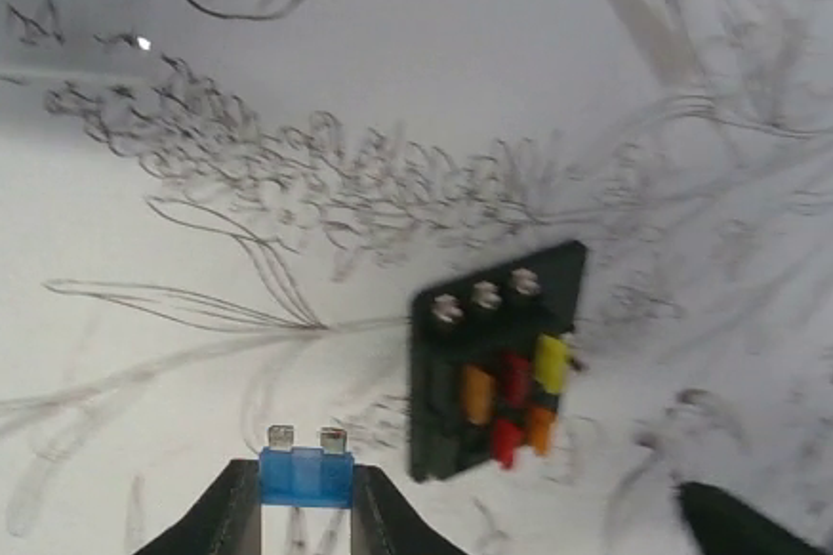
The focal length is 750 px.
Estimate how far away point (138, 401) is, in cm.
21.6
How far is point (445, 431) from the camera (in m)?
0.255
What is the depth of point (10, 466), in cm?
20.9
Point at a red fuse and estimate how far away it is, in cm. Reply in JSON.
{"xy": [507, 437], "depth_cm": 25.9}
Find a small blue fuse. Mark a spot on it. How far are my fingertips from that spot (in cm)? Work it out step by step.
Where the fingertips would meet: at (284, 477), depth ≈ 15.0 cm
Small blue fuse: at (300, 475), depth ≈ 14.5 cm
Forward = object depth - fingertip depth = 14.5 - 15.0 = -0.5 cm
Right of the fingertips ≈ 0.3 cm
Down from the fingertips ≈ -0.1 cm
Total distance = sqrt(forward^2 + right^2 + down^2) = sqrt((-0.5)^2 + 0.3^2 + (-0.1)^2) = 0.6 cm
